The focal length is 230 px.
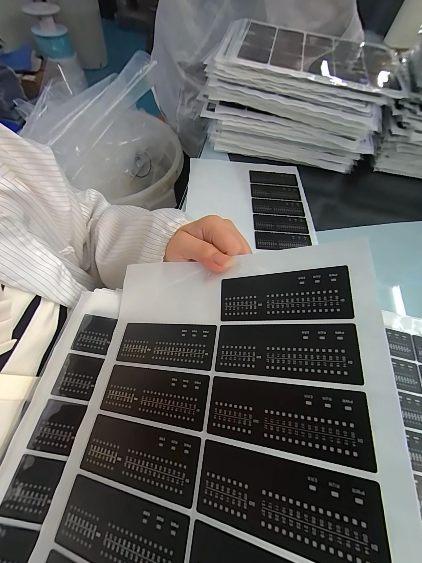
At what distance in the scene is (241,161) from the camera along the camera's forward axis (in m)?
0.466

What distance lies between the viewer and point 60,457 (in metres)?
0.180

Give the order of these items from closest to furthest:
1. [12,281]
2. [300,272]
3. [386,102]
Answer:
[300,272] < [12,281] < [386,102]

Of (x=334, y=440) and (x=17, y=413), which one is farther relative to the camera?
(x=17, y=413)

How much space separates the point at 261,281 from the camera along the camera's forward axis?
0.181m

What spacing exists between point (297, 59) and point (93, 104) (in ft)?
1.635

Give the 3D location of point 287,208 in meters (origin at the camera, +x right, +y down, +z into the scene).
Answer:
(0.140, -0.133, 0.418)

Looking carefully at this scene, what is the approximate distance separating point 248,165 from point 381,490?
48.8 cm

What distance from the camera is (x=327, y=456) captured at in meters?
0.122

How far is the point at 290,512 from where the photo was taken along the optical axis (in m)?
0.118

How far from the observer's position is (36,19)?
1.644 metres

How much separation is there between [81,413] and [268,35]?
2.039 feet

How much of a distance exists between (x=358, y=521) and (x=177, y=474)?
0.100 metres

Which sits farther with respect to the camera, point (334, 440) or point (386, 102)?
point (386, 102)

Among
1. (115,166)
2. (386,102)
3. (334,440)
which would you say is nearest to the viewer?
(334,440)

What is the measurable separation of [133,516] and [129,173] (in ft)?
2.683

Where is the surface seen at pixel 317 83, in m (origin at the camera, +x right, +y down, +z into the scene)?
(0.168, -0.311, 0.360)

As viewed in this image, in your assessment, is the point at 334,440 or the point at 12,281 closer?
the point at 334,440

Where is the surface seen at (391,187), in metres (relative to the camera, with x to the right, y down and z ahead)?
(0.393, -0.205, 0.501)

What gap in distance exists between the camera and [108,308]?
0.783ft

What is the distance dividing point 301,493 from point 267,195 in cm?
41.4

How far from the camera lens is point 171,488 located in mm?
146

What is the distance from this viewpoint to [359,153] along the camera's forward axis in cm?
42.7
